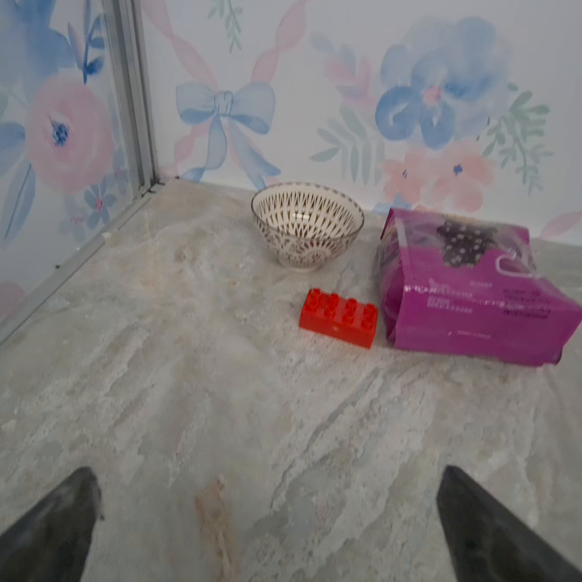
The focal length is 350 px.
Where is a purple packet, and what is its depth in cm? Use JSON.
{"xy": [477, 292], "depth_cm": 26.5}
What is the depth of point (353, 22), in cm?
42.4
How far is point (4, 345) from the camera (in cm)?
28.2
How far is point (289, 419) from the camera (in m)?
0.25
